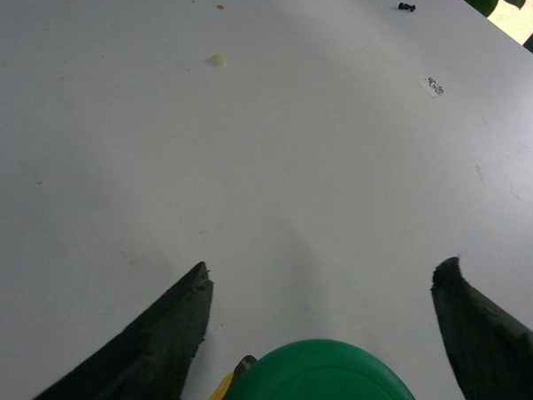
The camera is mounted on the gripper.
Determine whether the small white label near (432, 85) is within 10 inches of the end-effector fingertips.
yes
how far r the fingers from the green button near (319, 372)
The gap is 1.3 inches.
